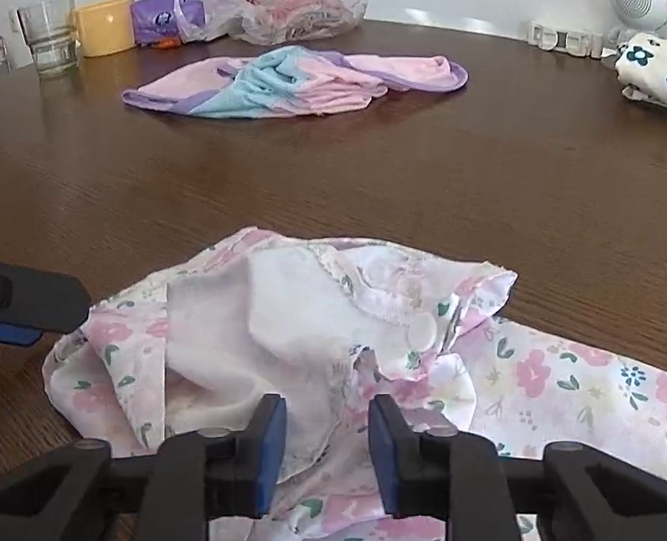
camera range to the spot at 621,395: 17.2 cm
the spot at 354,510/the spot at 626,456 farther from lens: The spot at 626,456
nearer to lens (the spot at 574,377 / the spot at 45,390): The spot at 574,377
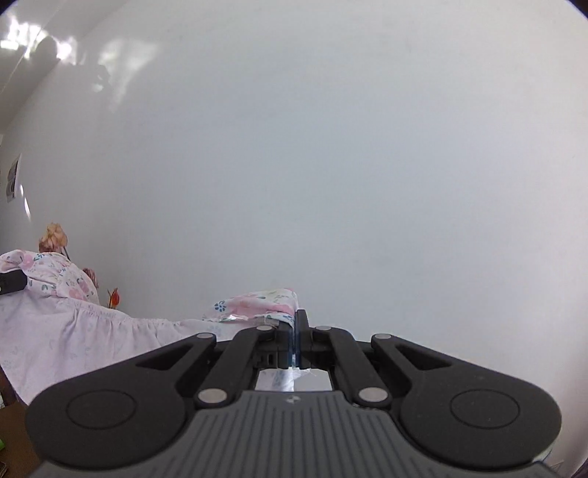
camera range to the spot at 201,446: 3.9 cm
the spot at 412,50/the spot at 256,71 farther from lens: The spot at 256,71
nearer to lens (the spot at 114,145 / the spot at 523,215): The spot at 523,215
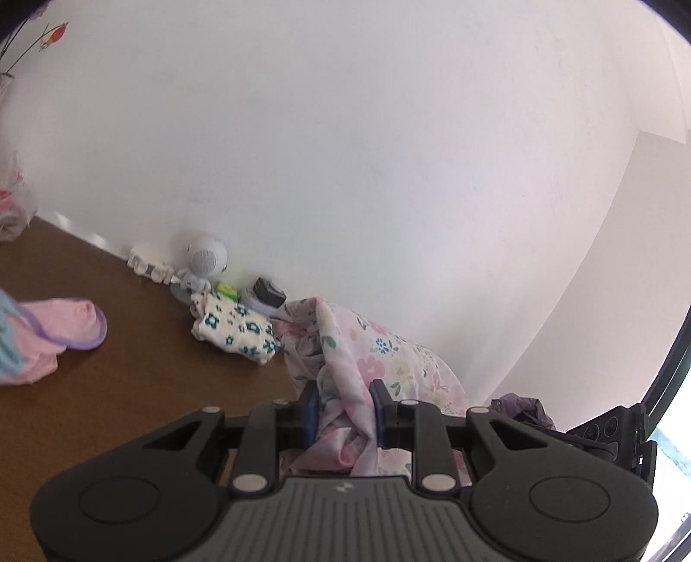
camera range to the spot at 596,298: 108.2 cm
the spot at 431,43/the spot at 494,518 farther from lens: The spot at 431,43
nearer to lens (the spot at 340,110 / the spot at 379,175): The spot at 340,110
